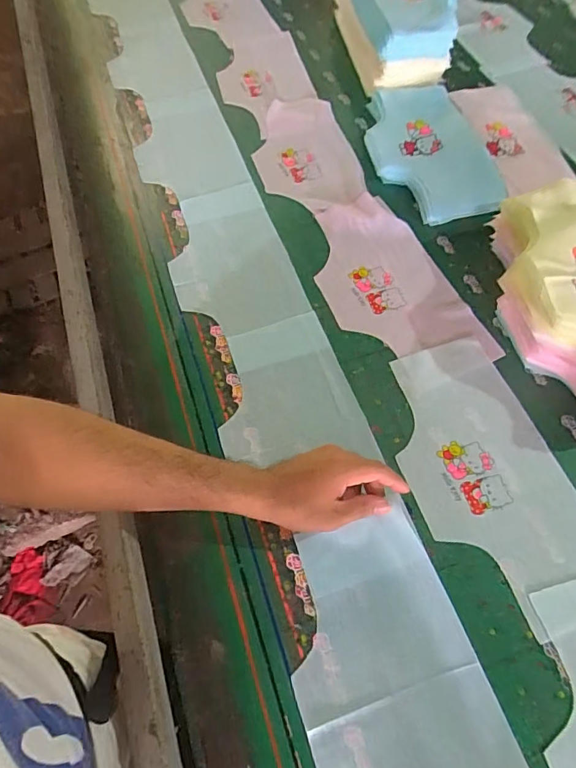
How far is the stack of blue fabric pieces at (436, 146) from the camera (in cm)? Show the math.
Opposite edges: (382, 90), (470, 216)
Physical size ≈ 24.8 cm
Size in the image = √((470 − 382)² + (216 − 90)²) = 154 px
Focal length ≈ 460 px
Distance from the camera = focal length × physical size / size in the image = 460 × 24.8 / 154 = 74.1 cm
